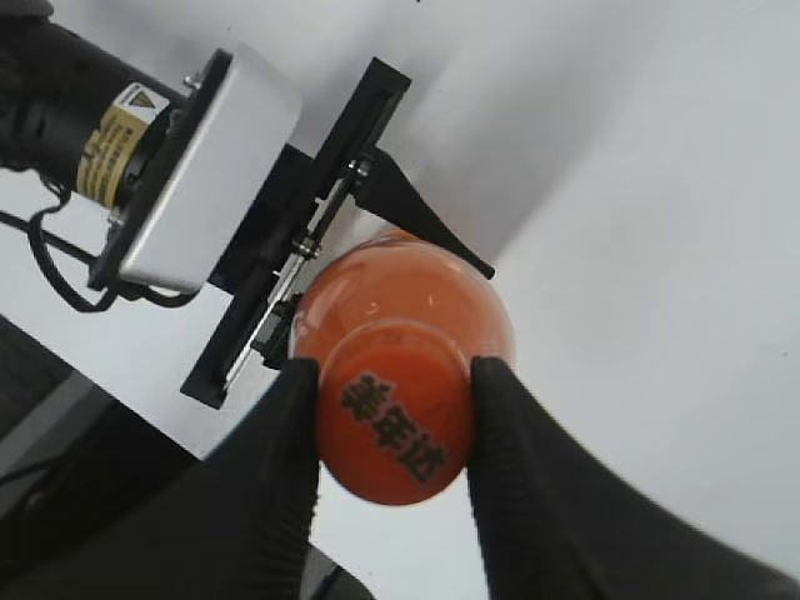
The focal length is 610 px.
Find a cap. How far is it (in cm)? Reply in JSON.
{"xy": [398, 406], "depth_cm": 10.6}
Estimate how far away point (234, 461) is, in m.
0.082
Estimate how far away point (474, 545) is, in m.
0.359
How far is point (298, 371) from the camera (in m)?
0.110
